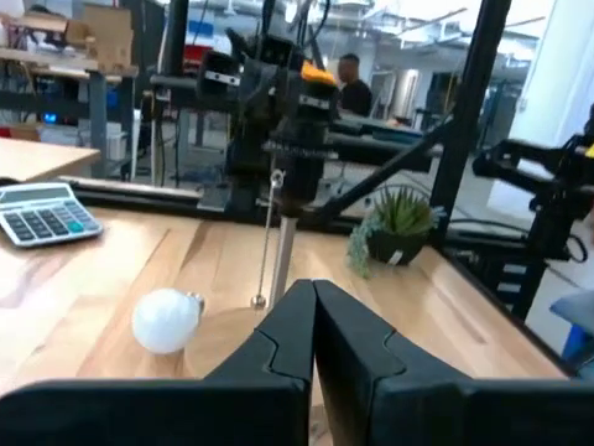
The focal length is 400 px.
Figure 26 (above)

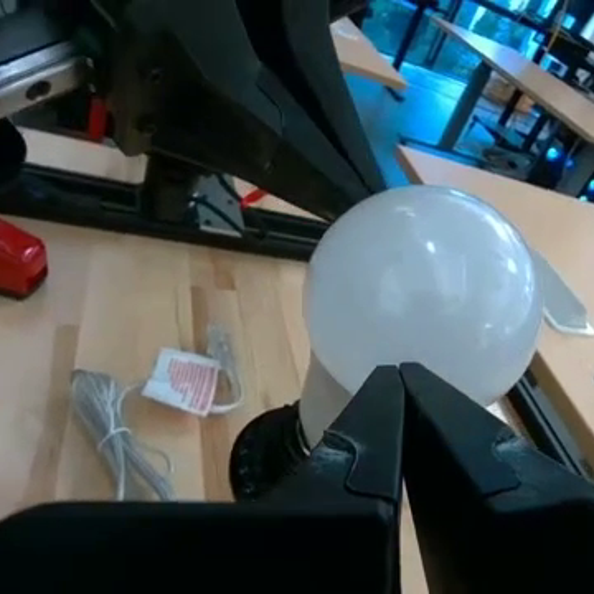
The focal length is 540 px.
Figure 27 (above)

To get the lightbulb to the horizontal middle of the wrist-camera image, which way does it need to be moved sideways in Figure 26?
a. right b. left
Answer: a
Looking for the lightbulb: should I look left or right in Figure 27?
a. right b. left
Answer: a
